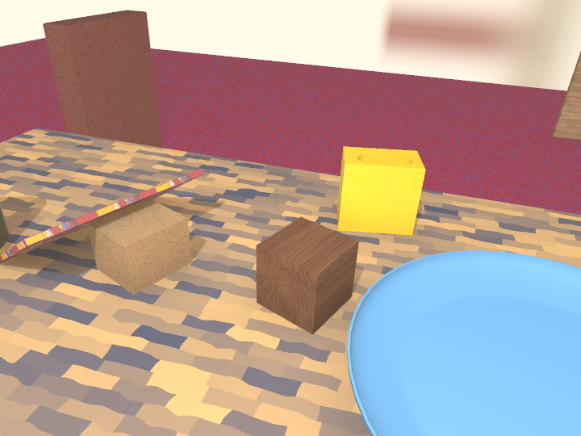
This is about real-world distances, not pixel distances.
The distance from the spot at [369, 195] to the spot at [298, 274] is 15.1 cm.
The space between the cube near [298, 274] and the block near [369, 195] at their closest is 8.0 cm.
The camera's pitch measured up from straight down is 60°.
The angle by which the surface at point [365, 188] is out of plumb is 0°.
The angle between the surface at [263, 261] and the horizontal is 90°.
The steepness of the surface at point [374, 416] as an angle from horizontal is 25°.
